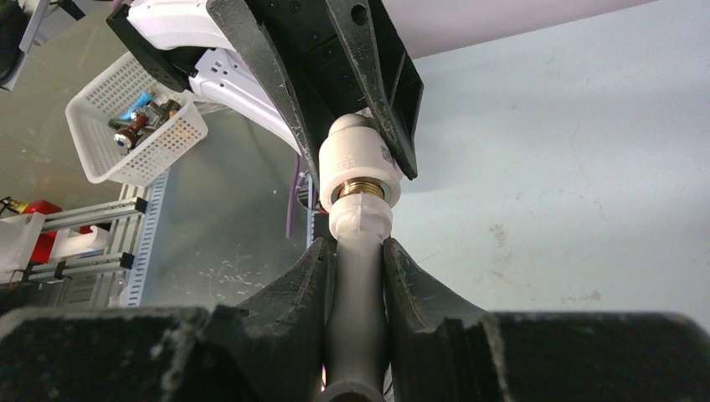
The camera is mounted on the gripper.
How far away does the spot at x=36, y=141 sit from the point where this was shot? [mm] Leave out the unit.

1622

Depth to the spot at x=265, y=116, please. [mm] Leave out the unit.

503

For the spot at x=63, y=93 and the spot at x=174, y=121, whose distance to the camera is larger?

spot at x=63, y=93

